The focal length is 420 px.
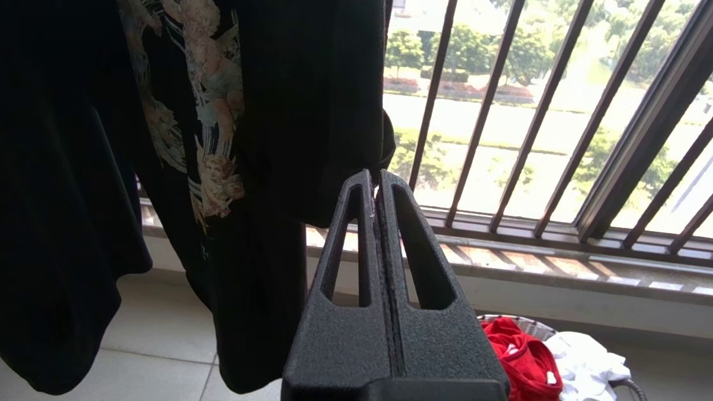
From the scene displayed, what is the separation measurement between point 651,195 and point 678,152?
0.446ft

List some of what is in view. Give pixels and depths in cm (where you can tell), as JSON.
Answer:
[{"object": "black T-shirt", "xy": [234, 93]}, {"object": "white shirt", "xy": [585, 361], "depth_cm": 85.8}, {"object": "garment", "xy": [519, 364], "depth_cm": 77.6}, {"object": "laundry basket", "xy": [634, 391]}]

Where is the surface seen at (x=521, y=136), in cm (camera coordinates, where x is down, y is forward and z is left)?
(-15.6, 102.9, -39.9)

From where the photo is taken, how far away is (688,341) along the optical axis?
130.3cm

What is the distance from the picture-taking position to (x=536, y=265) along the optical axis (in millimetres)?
1183

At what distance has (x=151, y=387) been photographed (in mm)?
1086

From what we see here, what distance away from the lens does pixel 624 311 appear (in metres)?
1.24

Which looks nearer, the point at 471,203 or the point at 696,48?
the point at 696,48

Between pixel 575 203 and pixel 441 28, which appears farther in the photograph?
pixel 575 203

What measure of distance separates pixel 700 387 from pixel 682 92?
0.89 meters

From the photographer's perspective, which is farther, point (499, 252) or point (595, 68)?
point (499, 252)

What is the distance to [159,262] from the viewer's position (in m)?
1.26

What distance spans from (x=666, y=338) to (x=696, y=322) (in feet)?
0.33

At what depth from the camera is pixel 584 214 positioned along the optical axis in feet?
3.94

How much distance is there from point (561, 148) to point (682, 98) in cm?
25.1

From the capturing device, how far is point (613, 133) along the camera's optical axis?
1.03 metres

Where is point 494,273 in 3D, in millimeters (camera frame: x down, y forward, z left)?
(203, 1167, -378)

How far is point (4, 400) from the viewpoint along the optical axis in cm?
102.0
